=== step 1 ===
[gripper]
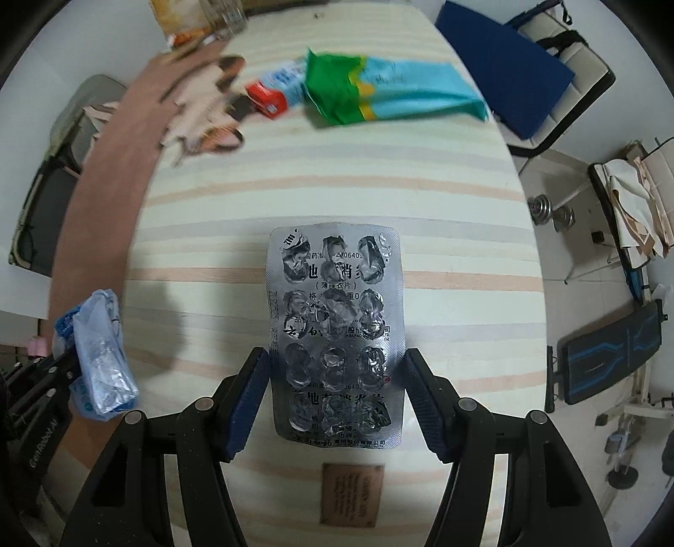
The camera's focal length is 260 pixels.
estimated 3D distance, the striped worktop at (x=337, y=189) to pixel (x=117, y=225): 11 in
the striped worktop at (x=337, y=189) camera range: 8 in
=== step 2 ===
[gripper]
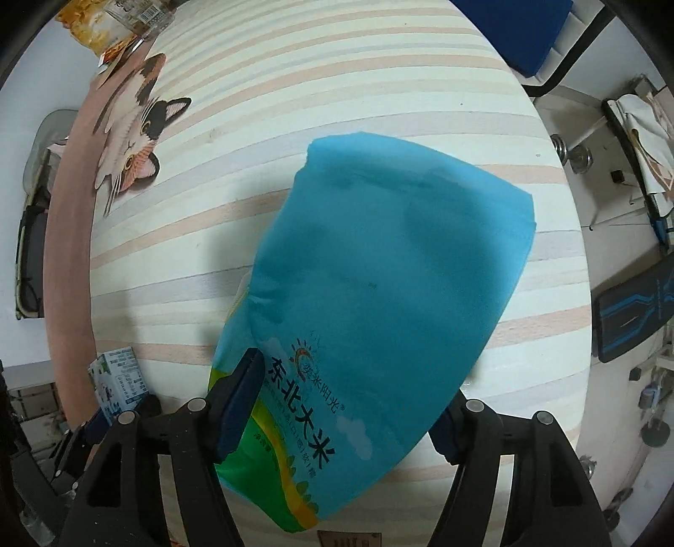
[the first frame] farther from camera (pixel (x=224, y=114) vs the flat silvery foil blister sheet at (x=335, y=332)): Pixel (x=224, y=114)
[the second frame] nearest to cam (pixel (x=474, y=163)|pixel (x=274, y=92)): Pixel (x=474, y=163)
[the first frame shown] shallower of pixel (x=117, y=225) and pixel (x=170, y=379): Pixel (x=170, y=379)
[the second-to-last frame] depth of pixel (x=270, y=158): 9 in
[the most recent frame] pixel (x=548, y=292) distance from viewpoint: 4 in
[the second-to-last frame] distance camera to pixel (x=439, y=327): 7 in
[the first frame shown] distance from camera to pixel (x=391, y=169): 8 in
